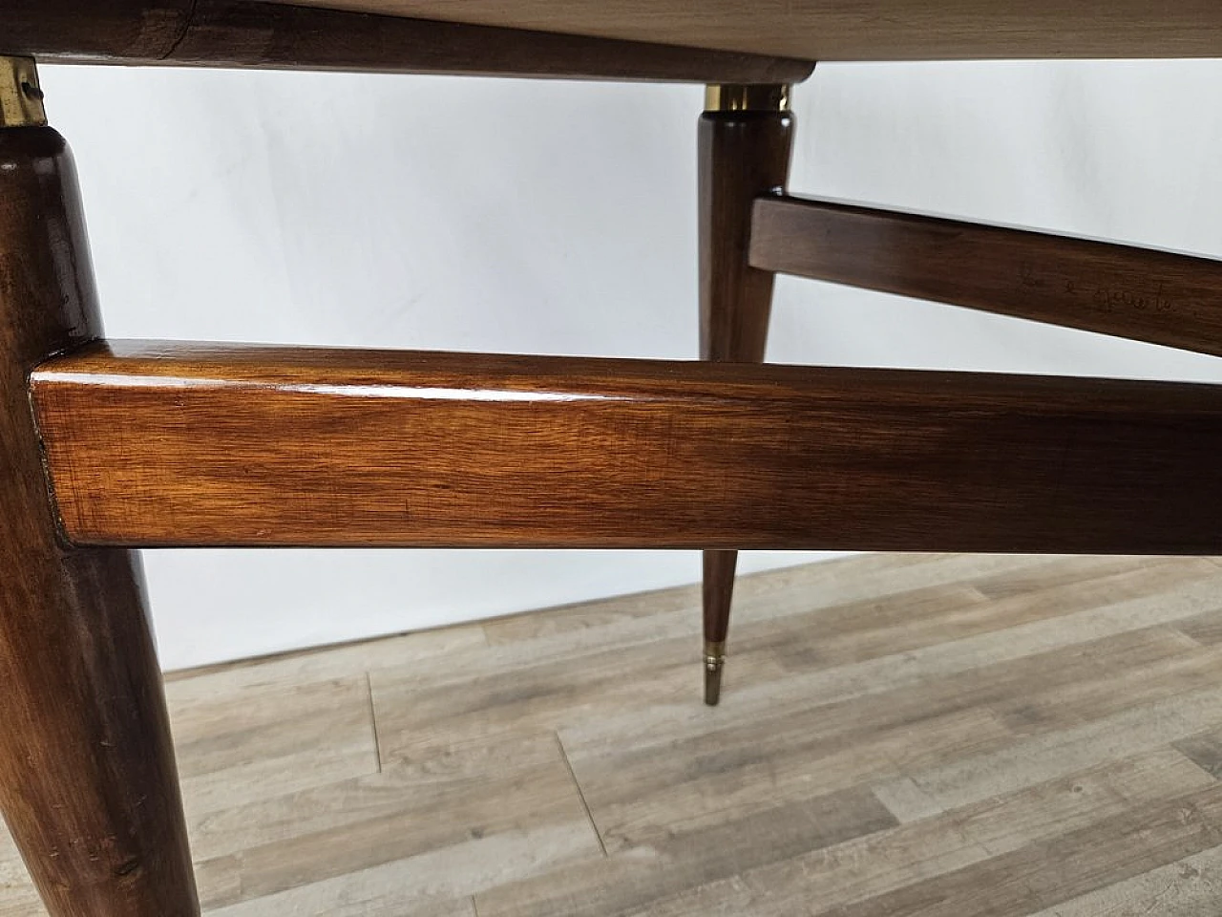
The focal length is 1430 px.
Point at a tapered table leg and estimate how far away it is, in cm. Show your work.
Location: (733, 282)
Edges: (709, 702), (748, 86)
Apparent span = sqrt((748 - 709)**2 + (702 - 86)**2) = 617 px
Real span ~ 64.0 cm
Depth = focal length * real span / apparent span = 1430 * 64.0 / 617 = 148.3 cm
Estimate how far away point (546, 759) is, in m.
1.689
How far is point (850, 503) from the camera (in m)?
0.907
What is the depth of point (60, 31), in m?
0.838
